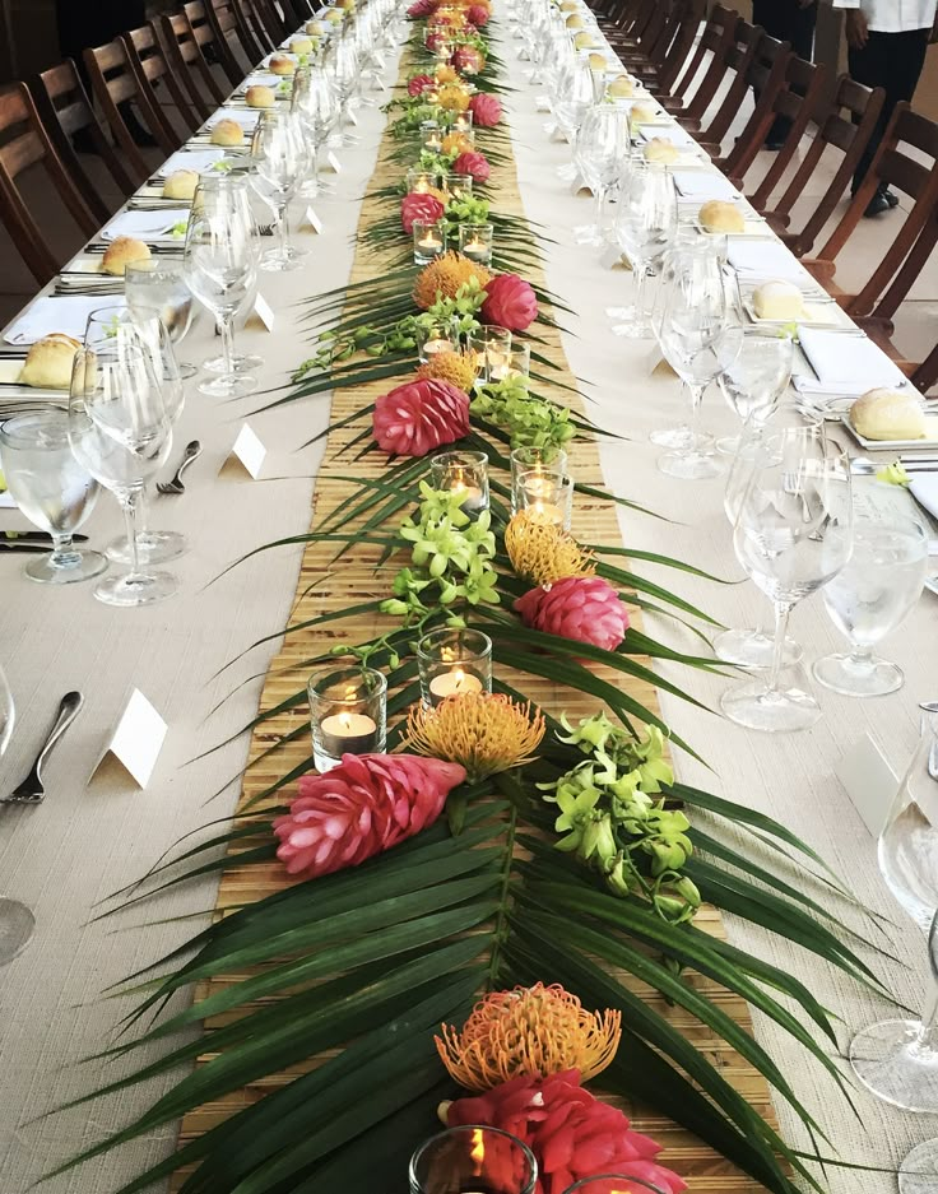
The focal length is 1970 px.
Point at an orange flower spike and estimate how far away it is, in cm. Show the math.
Location: (528, 1037)
Endpoints: (437, 1049), (621, 1026)
Apparent size = √((621 - 437)² + (1049 - 1026)²) = 185 px
Actual size ≈ 9.6 cm
Distance from the camera = focal length × actual size / apparent size = 1970 × 9.6 / 185 = 102.2 cm
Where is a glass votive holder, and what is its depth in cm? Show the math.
Location: (347, 714)
Endpoints: (330, 770), (358, 668)
Apparent size = √((358 - 330)² + (770 - 668)²) = 106 px
Actual size ≈ 6.9 cm
Distance from the camera = focal length × actual size / apparent size = 1970 × 6.9 / 106 = 128.2 cm
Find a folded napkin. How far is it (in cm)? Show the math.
Location: (845, 363)
Endpoints: (802, 351), (906, 380)
Apparent size = √((906 - 802)² + (380 - 351)²) = 108 px
Actual size ≈ 11.2 cm
Distance from the camera = focal length × actual size / apparent size = 1970 × 11.2 / 108 = 204.3 cm
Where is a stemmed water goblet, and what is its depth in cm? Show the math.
Location: (789, 560)
Endpoints: (769, 730), (807, 427)
Apparent size = √((807 - 769)² + (730 - 427)²) = 305 px
Actual size ≈ 21.9 cm
Distance from the camera = focal length × actual size / apparent size = 1970 × 21.9 / 305 = 141.5 cm
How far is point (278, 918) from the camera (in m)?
1.151
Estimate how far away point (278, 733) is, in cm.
136.9
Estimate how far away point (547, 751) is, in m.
1.288
